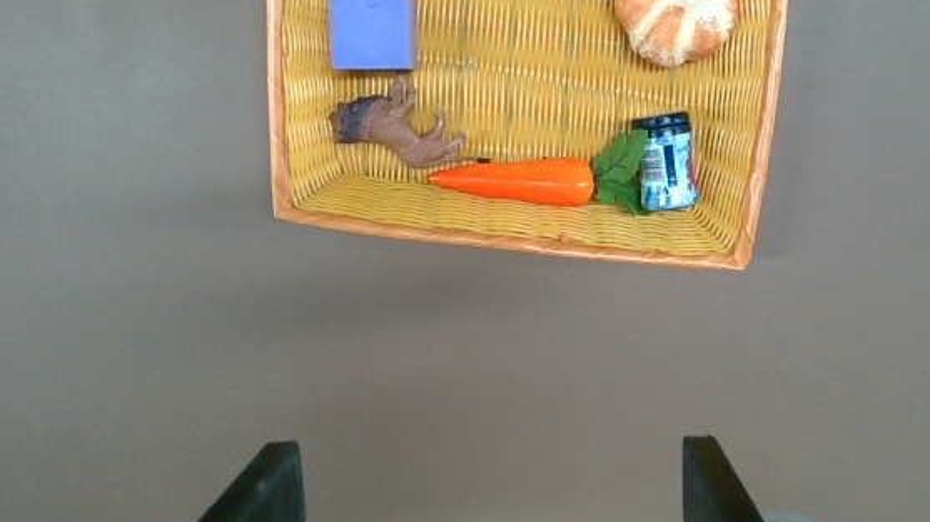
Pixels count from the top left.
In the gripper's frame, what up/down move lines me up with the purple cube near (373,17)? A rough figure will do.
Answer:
Move 17 cm up.
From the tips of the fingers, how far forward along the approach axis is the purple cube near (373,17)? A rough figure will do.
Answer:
About 35 cm, forward only.
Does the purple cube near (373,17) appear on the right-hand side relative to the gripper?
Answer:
No
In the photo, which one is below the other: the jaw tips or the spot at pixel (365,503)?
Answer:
The spot at pixel (365,503) appears below the jaw tips in the photo.
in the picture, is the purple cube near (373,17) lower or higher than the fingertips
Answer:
The purple cube near (373,17) is higher in the picture.
